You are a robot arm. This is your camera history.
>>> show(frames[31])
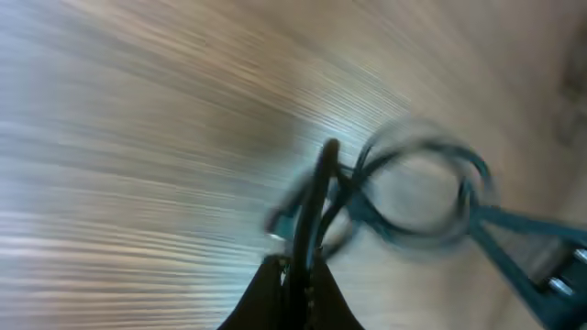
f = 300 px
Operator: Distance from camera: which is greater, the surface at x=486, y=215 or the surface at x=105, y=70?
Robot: The surface at x=486, y=215
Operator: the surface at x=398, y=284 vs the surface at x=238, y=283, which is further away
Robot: The surface at x=398, y=284
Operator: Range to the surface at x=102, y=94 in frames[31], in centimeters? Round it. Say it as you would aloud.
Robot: Eighteen centimetres
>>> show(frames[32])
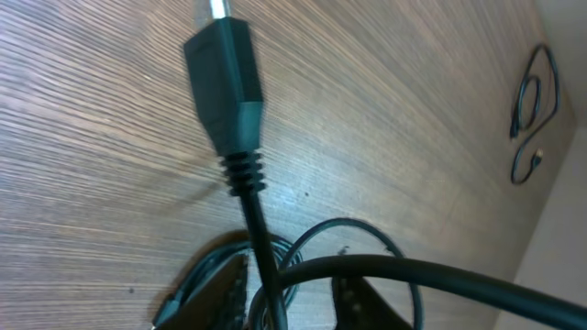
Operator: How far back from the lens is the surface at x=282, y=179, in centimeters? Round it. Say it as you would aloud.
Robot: Twenty-five centimetres
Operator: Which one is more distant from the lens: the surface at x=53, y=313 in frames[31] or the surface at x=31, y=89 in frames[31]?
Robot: The surface at x=53, y=313 in frames[31]
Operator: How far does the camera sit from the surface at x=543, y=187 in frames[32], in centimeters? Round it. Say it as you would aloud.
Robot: Sixty-seven centimetres
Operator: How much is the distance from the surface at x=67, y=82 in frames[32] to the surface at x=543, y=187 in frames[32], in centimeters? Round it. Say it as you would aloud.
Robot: Eighty-seven centimetres
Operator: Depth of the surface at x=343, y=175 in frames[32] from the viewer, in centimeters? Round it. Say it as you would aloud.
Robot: Twenty-nine centimetres
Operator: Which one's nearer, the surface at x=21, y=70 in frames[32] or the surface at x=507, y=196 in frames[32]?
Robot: The surface at x=21, y=70 in frames[32]
